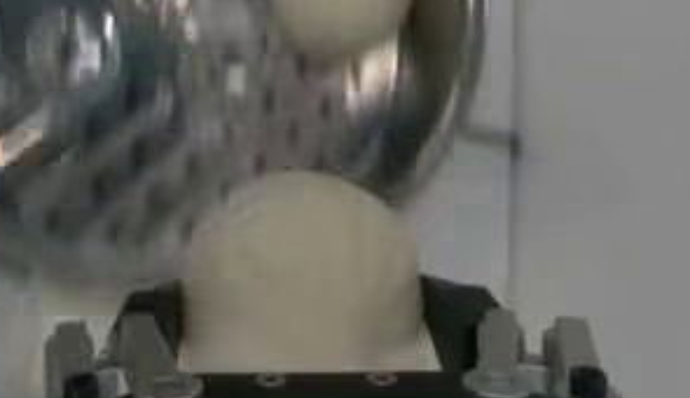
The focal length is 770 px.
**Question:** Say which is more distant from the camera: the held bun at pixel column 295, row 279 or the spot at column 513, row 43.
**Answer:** It would be the spot at column 513, row 43.

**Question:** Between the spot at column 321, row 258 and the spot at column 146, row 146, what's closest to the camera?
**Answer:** The spot at column 321, row 258 is closest.

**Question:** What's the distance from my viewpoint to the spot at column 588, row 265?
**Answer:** Maybe 56.1 cm.

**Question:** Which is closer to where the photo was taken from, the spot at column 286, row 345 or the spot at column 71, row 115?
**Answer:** The spot at column 286, row 345 sits closer.

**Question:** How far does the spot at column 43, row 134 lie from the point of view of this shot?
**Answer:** I'd estimate 33.7 cm.

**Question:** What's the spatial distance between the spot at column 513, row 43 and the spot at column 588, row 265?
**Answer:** I'd say 19.2 cm.

